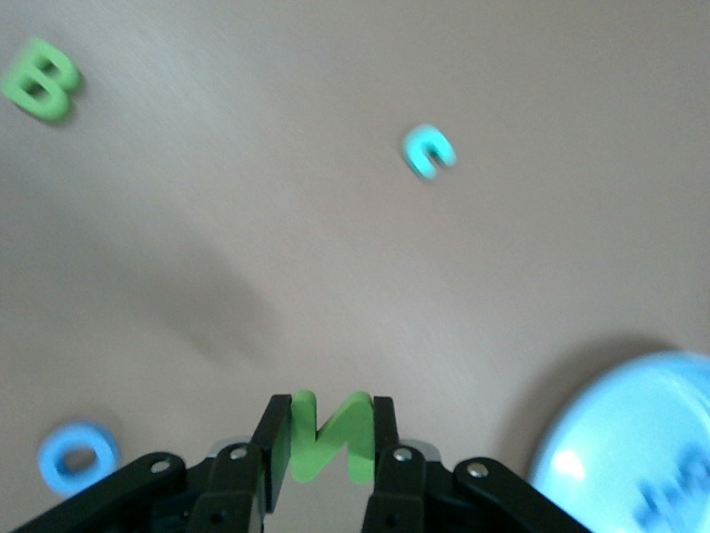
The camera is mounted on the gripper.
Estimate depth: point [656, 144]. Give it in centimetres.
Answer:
about 28.2 centimetres
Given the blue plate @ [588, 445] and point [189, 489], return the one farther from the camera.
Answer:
the blue plate @ [588, 445]
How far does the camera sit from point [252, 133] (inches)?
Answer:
about 8.8 inches
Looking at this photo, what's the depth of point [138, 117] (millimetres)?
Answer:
about 211 millimetres
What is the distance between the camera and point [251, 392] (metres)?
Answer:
about 0.231 metres
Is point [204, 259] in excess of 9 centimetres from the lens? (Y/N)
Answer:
Y
